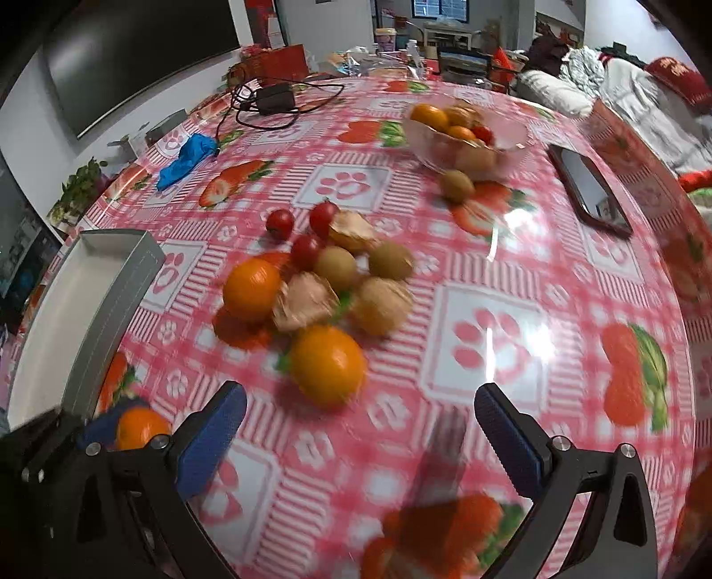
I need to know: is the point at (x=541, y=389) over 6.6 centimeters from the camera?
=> Yes
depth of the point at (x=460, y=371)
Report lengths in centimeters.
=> 13.1 centimeters
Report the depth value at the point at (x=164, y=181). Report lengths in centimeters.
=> 27.7 centimeters
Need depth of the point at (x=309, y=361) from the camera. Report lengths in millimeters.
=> 111 millimeters
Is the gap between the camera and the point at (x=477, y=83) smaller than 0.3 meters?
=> No
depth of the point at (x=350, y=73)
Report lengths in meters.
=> 0.659 meters
